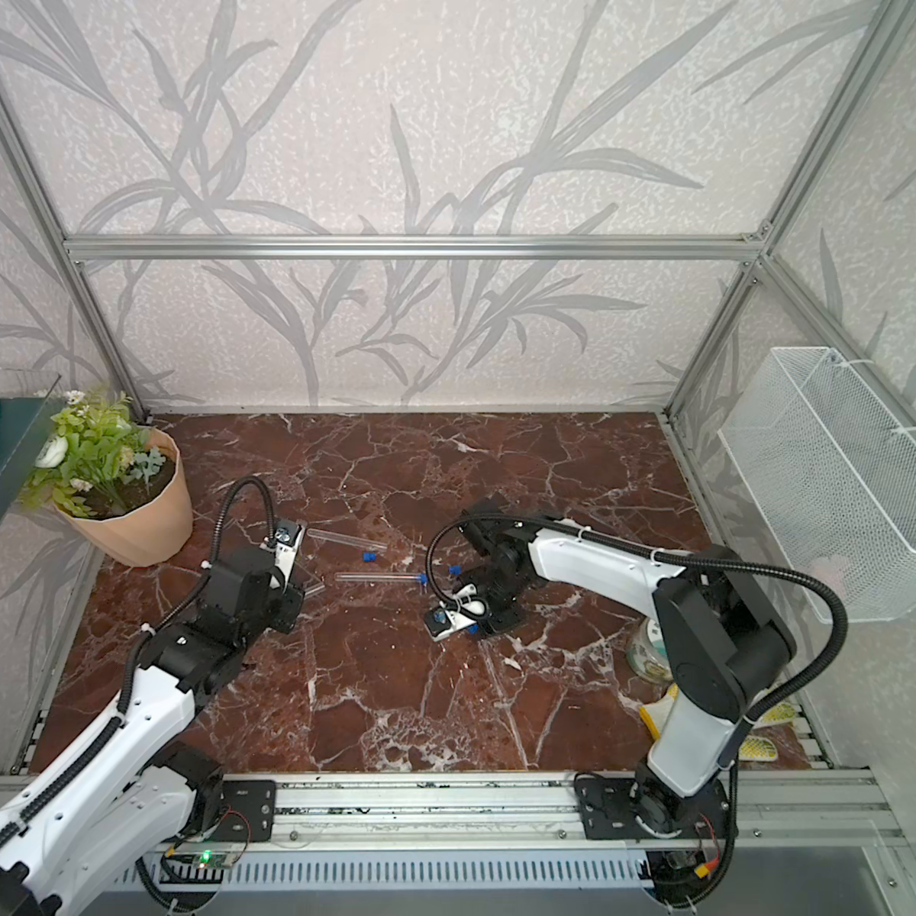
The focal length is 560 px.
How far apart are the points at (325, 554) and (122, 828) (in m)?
0.52
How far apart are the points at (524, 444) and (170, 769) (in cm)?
85.4
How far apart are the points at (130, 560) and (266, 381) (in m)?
0.46
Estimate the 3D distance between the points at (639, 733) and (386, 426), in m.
0.71
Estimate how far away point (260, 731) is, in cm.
81.9
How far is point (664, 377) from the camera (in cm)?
121.1
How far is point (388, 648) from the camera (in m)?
0.90
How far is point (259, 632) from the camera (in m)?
0.66
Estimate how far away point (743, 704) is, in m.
0.47
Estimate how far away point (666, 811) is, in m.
0.65
